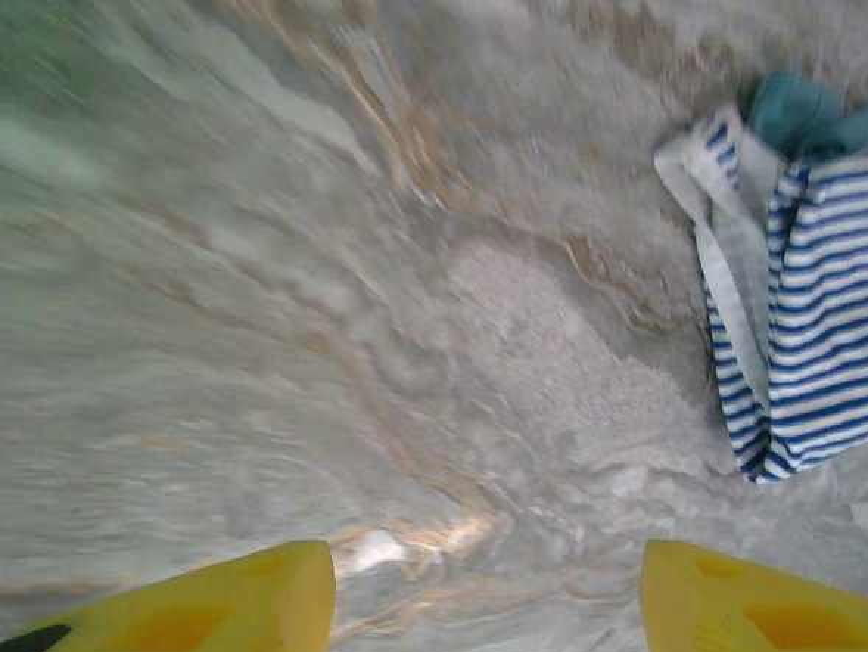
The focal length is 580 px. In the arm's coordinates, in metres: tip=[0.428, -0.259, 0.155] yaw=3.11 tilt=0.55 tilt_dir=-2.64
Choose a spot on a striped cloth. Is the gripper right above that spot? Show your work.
Striped cloth: pixel (849, 338)
Spot straight below the gripper: (313, 393)
Offset right in the picture ~ 0.248 m
Offset up in the picture ~ 0.009 m
Picture right, in the arm's axes = (cos(yaw), sin(yaw)) = (cos(3.11), sin(3.11)) = (-1.000, 0.032)
Picture up, in the arm's axes = (-sin(yaw), cos(yaw)) = (-0.032, -1.000)
Move = offset right * picture right + offset up * picture up = 0.248 * (-1.000, 0.032) + 0.009 * (-0.032, -1.000) = (-0.248, -0.001) m
New position = tip + move = (0.428, -0.259) + (-0.248, -0.001) = (0.180, -0.260) m
Distance to move = sqrt((-0.248)**2 + (-0.001)**2) = 0.248 m
Lined up (within 0.02 m)? 0.248 >= 0.02, so no
